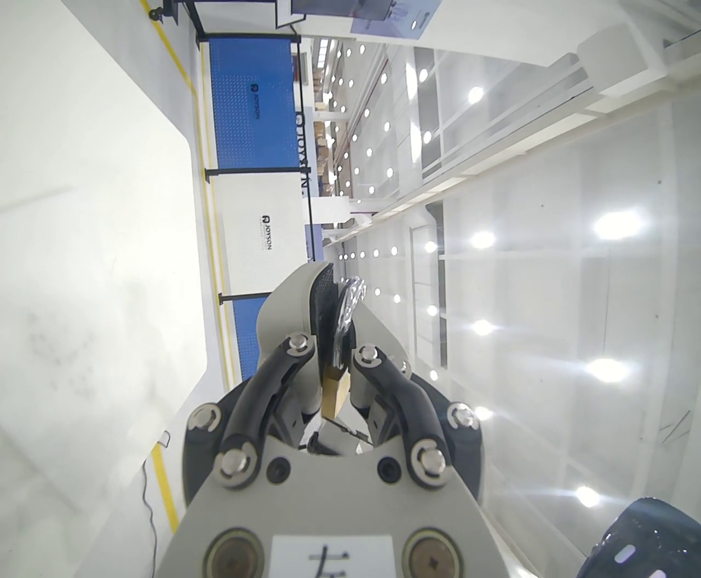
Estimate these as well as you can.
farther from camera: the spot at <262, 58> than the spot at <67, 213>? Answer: yes
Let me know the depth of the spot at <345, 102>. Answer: around 10.23 meters
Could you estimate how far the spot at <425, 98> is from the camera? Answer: around 7.73 meters
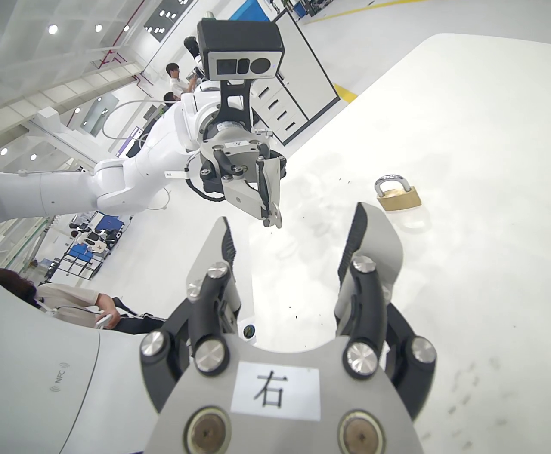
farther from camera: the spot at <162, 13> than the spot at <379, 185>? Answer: yes
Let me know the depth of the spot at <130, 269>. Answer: around 3.47 meters
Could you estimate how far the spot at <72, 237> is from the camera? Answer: around 3.97 meters
